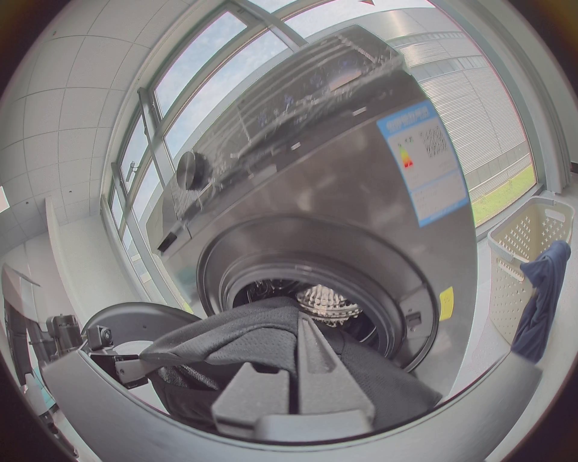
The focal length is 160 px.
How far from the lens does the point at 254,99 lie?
0.14 metres

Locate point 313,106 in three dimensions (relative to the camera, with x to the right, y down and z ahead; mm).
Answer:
(23, -114, 118)

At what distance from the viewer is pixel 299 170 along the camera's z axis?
150 millimetres

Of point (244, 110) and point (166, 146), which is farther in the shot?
point (166, 146)

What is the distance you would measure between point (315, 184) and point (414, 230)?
0.11 m

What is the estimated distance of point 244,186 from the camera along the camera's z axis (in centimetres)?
17.7

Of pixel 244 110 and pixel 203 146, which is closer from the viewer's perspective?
pixel 244 110

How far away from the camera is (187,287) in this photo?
31.6 centimetres

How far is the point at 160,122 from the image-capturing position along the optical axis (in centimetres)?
107.7

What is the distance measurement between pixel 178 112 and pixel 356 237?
5.915 ft

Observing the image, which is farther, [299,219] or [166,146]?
[166,146]

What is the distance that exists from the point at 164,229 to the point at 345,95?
0.36 m

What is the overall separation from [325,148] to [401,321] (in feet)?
0.78

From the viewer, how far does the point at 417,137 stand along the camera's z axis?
0.10 meters

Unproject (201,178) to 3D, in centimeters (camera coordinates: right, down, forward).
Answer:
(-11.9, -7.1, 18.9)

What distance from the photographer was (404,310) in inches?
6.28

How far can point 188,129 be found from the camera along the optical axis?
1.11m

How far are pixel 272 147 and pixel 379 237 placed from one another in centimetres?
14.1

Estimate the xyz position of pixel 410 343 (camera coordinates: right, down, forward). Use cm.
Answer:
(18.8, 17.4, 16.8)

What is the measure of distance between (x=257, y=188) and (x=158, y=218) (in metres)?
0.26

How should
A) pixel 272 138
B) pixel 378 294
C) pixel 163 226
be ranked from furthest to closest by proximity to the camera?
pixel 163 226 > pixel 378 294 > pixel 272 138

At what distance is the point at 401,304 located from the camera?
0.521 feet

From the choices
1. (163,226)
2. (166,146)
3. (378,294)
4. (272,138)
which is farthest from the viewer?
(166,146)
